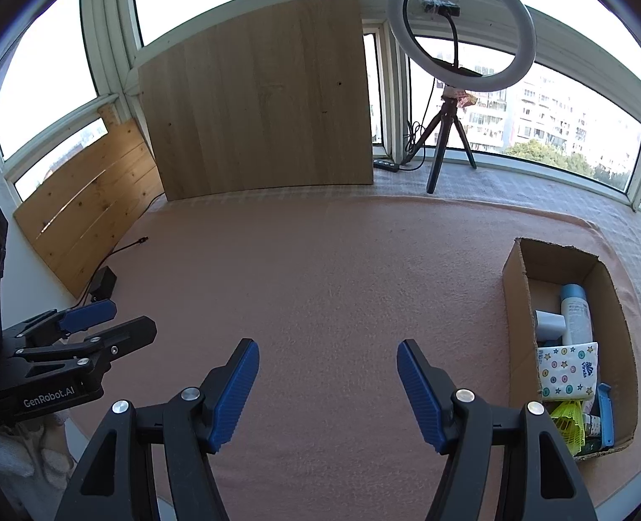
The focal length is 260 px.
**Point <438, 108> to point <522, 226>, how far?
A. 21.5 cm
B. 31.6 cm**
B

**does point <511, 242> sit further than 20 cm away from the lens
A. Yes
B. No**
A

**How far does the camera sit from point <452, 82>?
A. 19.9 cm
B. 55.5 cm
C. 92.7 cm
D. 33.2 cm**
D

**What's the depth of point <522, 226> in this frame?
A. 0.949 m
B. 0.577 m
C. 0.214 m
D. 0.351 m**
D

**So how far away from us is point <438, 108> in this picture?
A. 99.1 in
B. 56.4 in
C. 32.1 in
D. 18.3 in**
D

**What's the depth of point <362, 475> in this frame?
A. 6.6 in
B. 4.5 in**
A

